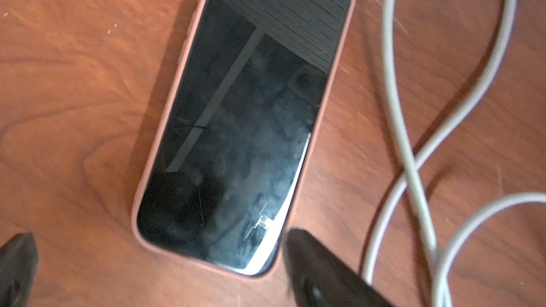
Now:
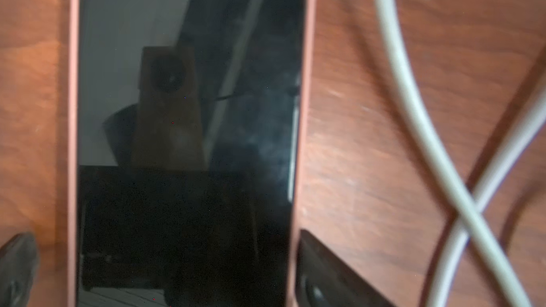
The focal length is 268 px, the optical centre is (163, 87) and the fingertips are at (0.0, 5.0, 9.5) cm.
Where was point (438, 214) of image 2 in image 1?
[390, 168]
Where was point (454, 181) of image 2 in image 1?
[405, 143]
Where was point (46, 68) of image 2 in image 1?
out of view
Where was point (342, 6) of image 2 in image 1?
[359, 19]
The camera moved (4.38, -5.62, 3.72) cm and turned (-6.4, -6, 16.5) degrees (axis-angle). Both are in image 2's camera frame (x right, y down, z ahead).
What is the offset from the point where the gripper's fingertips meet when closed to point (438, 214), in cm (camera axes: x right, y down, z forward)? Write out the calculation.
In image 1: (390, 168)
Lens distortion: small
Corrected for the turn = (390, 168) rotated by (6.4, 6, -16.5) degrees = (450, 66)
Parallax in y = 66 - 214 = -148 px
Pixels from centre = 66 - 87 = -21 px
Depth = (focal length · move down - pixels from centre · move ahead) / parallax = (268 · (-5.62) - (-21) · 3.72) / (-148) = (-1506.16 - (-78.12)) / (-148) = -1428.04 / (-148) = 9.6 cm
Right of the camera ≈ 9.9 cm
Down from the camera ≈ 4.3 cm
From the fingertips = (right, down, depth) - fingertips = (9.9, 4.3, 9.6) - (0.0, 5.0, 9.5) = (9.9, -0.7, 0.1) cm
Between the fingers? no
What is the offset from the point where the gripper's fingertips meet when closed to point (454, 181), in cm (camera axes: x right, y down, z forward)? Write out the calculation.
In image 1: (405, 143)
Lens distortion: small
Corrected for the turn = (405, 143) rotated by (6.4, 6, -16.5) degrees = (463, 35)
Parallax in y = 35 - 181 = -146 px
Pixels from centre = 35 - 87 = -52 px
Depth = (focal length · move down - pixels from centre · move ahead) / parallax = (268 · (-5.62) - (-52) · 3.72) / (-146) = (-1506.16 - (-193.44)) / (-146) = -1312.72 / (-146) = 9.0 cm
Right of the camera ≈ 9.9 cm
Down from the camera ≈ 3.0 cm
From the fingertips = (right, down, depth) - fingertips = (9.9, 3.0, 9.0) - (0.0, 5.0, 9.5) = (9.9, -2.0, -0.5) cm
Between the fingers? no
